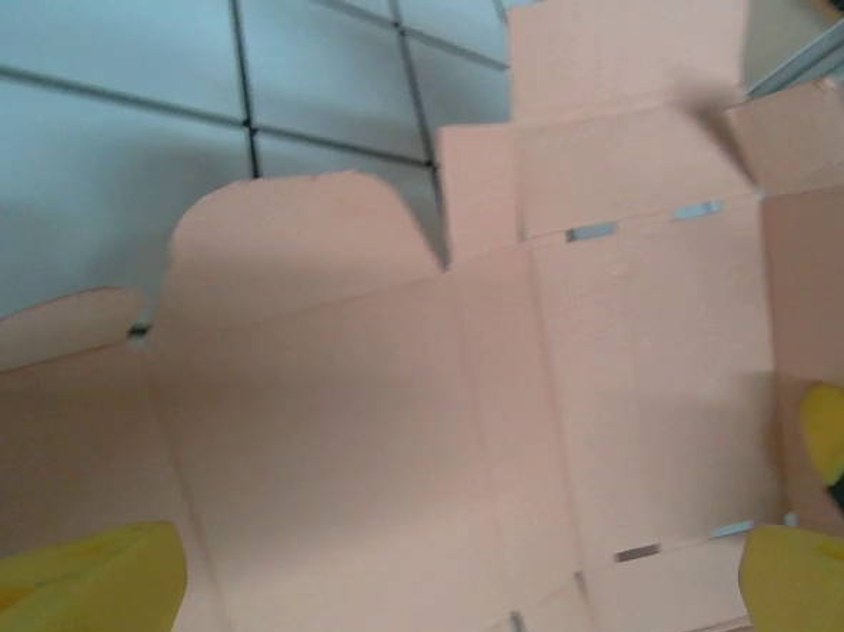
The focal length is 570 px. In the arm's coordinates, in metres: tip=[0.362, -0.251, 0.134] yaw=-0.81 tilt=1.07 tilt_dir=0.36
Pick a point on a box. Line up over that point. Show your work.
Box: pixel (429, 428)
Spot straight below the gripper: (245, 594)
Gap right in the image ≈ 0.046 m
Gap up in the image ≈ 0.056 m
Image right, in the arm's axes = (cos(yaw), sin(yaw)) = (cos(-0.81), sin(-0.81)) = (0.689, -0.724)
Image up, in the arm's axes = (-sin(yaw), cos(yaw)) = (0.724, 0.689)
Move = gap right · image right + gap up · image up = 0.046 · (0.689, -0.724) + 0.056 · (0.724, 0.689) = (0.072, 0.005) m
Target = tip + move = (0.362, -0.251) + (0.072, 0.005) = (0.434, -0.246) m
Distance to move = √(0.072² + 0.005²) = 0.072 m
Lined up to begin with (within 0.02 m)? 0.072 ≥ 0.02, so no
